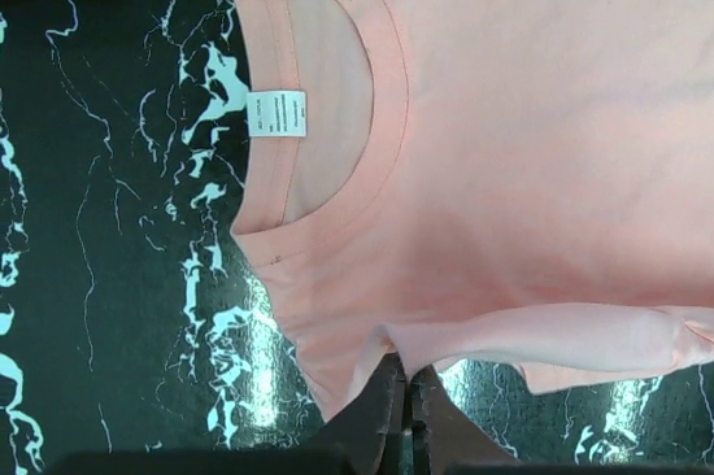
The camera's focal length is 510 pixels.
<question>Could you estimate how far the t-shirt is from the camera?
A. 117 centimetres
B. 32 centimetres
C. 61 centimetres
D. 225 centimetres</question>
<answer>B</answer>
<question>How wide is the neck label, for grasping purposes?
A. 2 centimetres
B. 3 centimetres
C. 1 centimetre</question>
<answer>B</answer>
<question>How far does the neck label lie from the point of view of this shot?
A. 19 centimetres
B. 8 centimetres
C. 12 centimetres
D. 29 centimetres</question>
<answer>D</answer>
